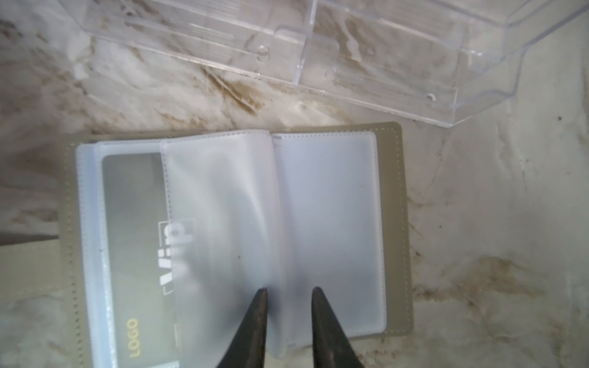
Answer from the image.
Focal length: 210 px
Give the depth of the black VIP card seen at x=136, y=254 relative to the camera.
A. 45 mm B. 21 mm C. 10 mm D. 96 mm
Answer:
D.
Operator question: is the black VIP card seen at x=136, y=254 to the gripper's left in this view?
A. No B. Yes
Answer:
B.
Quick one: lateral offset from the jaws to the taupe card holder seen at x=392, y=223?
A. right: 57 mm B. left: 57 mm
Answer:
A.
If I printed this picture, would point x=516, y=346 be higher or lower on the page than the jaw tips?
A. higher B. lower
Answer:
B.
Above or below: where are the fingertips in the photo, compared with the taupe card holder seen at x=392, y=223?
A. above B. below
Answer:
B.
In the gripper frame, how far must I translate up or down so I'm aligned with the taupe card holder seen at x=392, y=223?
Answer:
up: 17 mm
